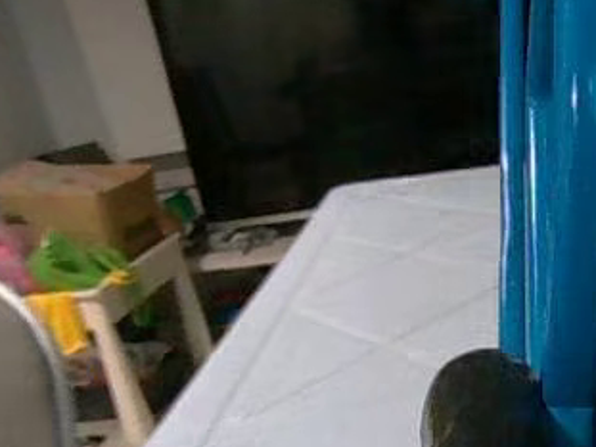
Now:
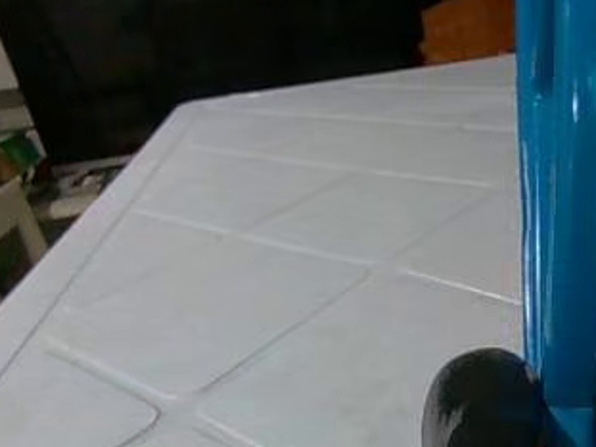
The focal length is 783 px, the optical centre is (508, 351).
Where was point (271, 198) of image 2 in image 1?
[425, 305]
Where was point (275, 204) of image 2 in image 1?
[429, 312]
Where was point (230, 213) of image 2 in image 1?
[386, 320]
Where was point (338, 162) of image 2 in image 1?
[489, 265]
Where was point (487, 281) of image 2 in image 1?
out of view
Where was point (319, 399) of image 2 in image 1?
out of view
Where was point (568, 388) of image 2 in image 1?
on the gripper
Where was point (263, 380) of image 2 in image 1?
out of view
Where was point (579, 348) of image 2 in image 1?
on the gripper
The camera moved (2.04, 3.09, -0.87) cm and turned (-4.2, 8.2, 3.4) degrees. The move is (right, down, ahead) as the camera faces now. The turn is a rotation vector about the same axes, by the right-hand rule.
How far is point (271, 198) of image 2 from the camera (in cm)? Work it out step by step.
Match in image 1: (425, 305)
Lens distortion: small
Corrected for the turn = (425, 305) rotated by (4.2, -8.2, -3.4) degrees = (304, 254)
Shift in y = 254 - 198 = 56 px
Pixels from centre = 254 - 351 = -97 px
Depth = (focal length * move down - pixels from centre * move ahead) / shift = (783 * 3.09 - (-97) * (-0.87)) / 56 = (2419.47 - 84.39) / 56 = 2335.08 / 56 = 41.7 cm
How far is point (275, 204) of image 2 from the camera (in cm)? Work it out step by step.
Match in image 1: (429, 312)
Lens distortion: small
Corrected for the turn = (429, 312) rotated by (4.2, -8.2, -3.4) degrees = (308, 261)
Shift in y = 261 - 204 = 57 px
Pixels from centre = 261 - 351 = -90 px
Depth = (focal length * move down - pixels from centre * move ahead) / shift = (783 * 3.09 - (-90) * (-0.87)) / 57 = (2419.47 - 78.3) / 57 = 2341.17 / 57 = 41.1 cm
